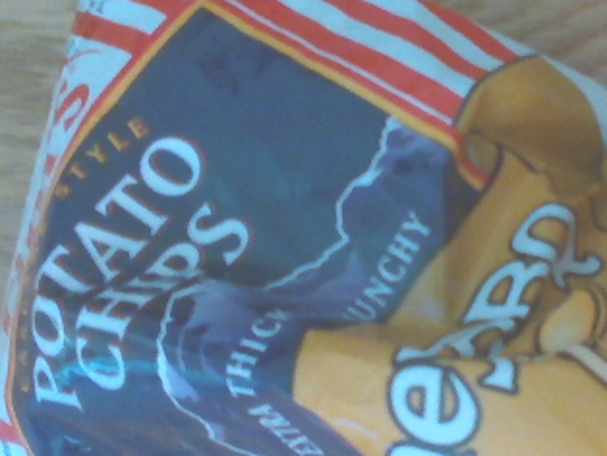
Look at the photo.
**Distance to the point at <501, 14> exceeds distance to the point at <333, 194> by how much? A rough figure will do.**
Approximately 45 mm

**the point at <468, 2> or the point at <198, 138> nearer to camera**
The point at <198, 138>

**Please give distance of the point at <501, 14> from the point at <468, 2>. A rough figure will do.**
Approximately 7 mm

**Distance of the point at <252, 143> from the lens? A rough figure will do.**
Approximately 175 mm

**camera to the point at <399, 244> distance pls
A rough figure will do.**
Approximately 164 mm

